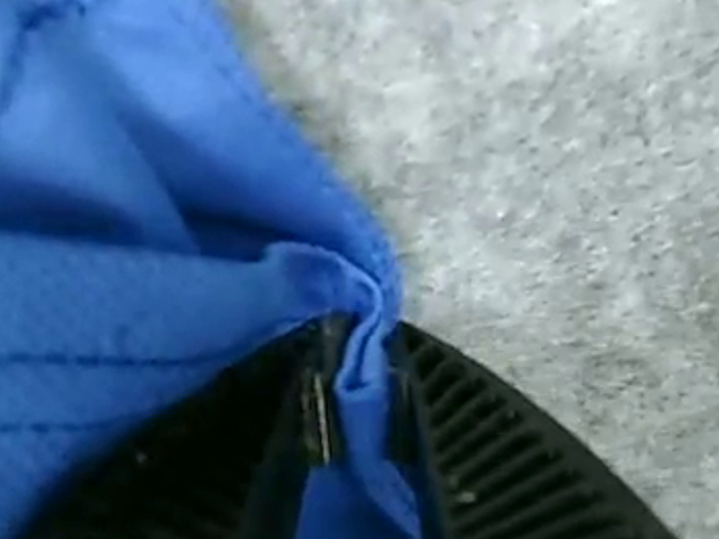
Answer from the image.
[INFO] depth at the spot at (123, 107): 0.111m
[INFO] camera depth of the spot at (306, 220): 0.120m
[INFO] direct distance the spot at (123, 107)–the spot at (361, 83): 0.030m
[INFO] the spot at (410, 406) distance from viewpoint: 0.114m
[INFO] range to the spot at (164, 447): 0.104m
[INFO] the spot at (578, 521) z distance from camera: 0.092m
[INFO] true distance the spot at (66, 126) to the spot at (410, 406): 0.053m
